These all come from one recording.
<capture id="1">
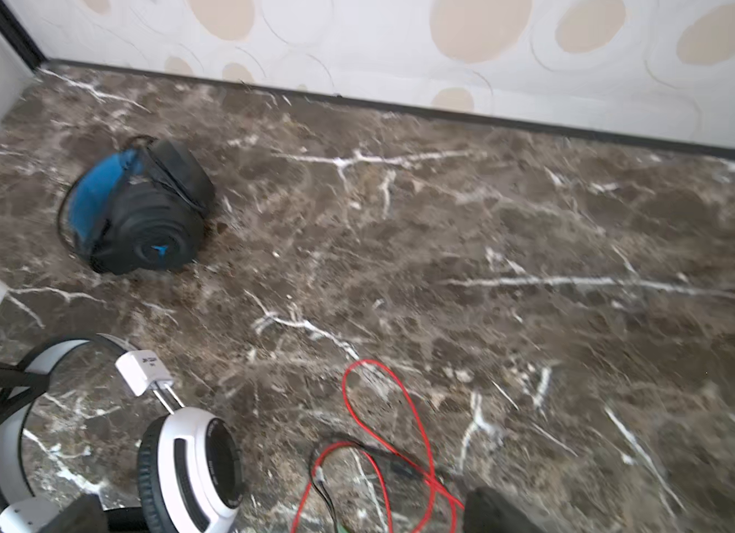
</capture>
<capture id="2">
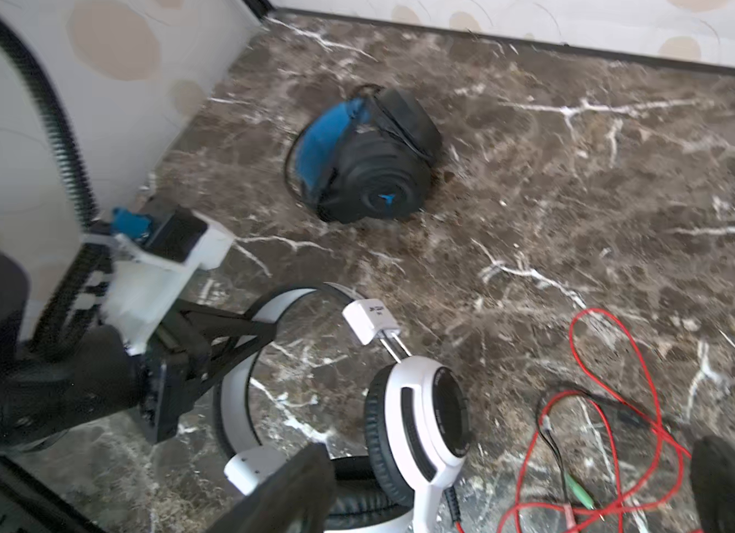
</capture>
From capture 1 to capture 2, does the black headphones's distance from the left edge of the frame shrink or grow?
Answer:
Grow.
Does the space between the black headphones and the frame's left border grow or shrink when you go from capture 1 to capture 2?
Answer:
Grow.
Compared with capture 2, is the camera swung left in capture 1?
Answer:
No.
